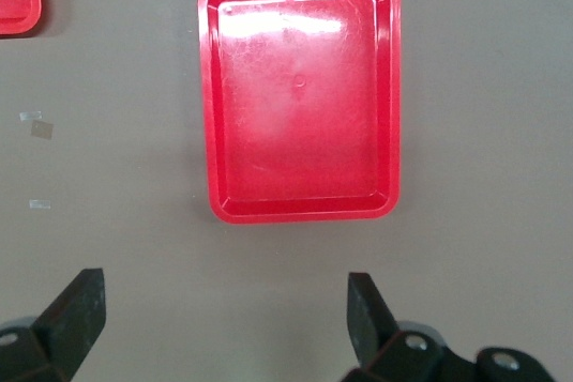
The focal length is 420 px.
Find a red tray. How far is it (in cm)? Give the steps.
Position in the image: (301, 48)
Endpoints: (203, 101), (399, 93)
Span in the image = sqrt((399 - 203)**2 + (101 - 93)**2) = 196 px
True span ~ 26.2 cm
Depth = focal length * true span / span in the image = 420 * 26.2 / 196 = 56.1 cm
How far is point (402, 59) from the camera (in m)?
0.577
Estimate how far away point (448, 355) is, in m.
0.104
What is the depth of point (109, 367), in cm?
64.8
